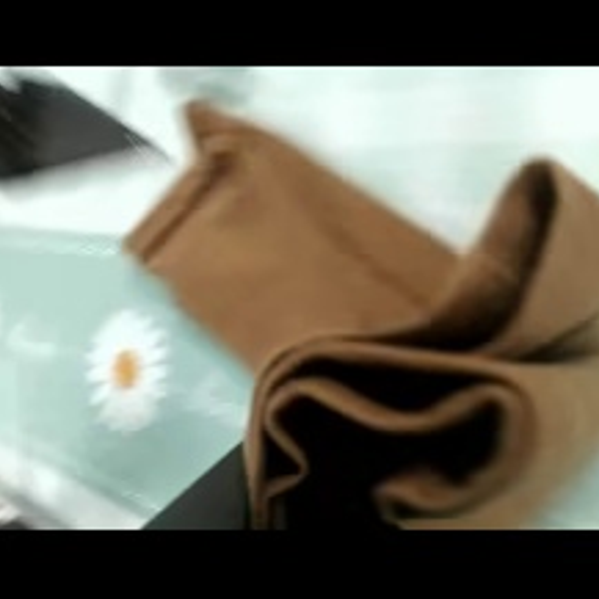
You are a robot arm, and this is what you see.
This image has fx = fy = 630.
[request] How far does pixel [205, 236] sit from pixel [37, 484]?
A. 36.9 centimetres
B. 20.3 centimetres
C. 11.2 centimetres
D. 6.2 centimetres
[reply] A
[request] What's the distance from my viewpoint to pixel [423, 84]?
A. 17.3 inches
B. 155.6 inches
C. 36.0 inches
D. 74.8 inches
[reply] A
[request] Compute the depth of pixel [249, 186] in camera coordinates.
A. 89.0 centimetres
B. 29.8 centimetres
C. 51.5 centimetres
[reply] C
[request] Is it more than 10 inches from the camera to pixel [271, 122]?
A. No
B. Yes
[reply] B
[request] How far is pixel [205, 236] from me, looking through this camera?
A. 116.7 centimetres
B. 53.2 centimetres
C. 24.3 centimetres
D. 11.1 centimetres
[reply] B
